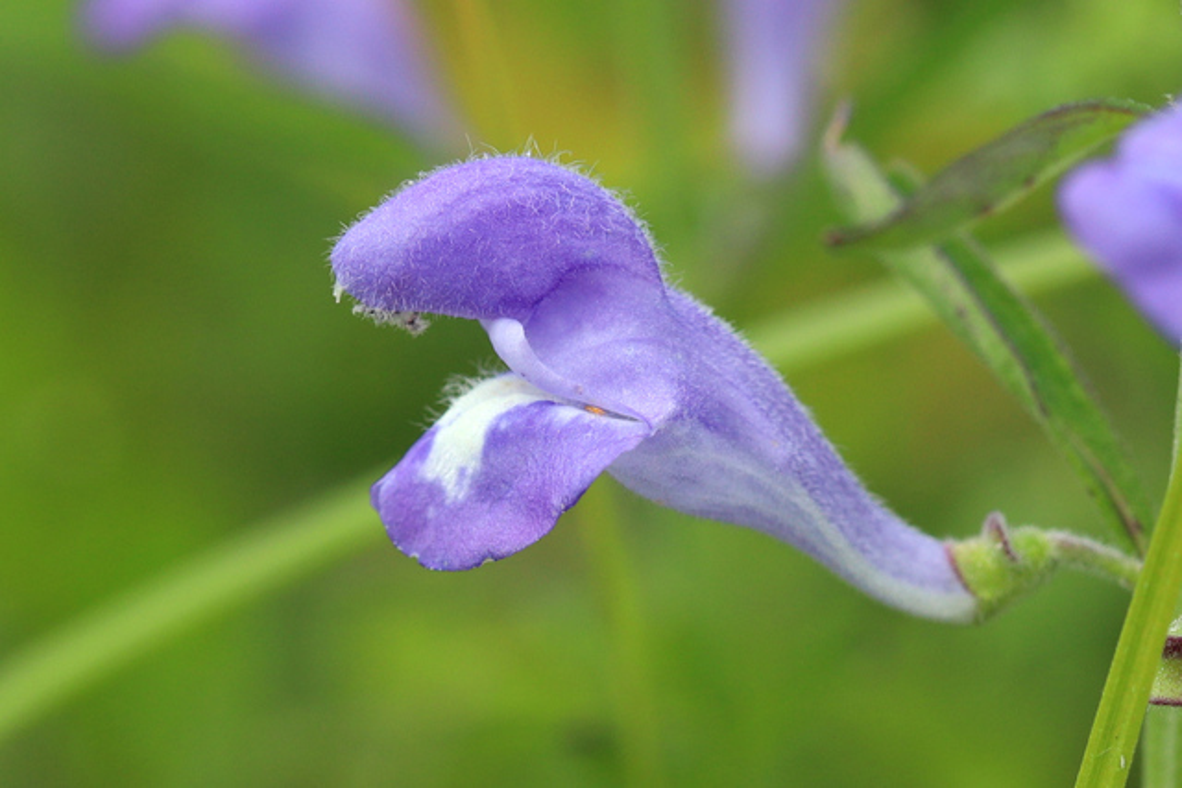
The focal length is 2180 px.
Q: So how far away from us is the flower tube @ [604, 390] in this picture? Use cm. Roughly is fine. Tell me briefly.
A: Roughly 6 centimetres from the viewpoint.
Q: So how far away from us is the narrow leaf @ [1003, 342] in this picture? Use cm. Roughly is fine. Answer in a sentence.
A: The narrow leaf @ [1003, 342] sits about 7 centimetres away.
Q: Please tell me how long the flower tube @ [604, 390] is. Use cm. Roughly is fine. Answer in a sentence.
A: I'd say 2 centimetres.
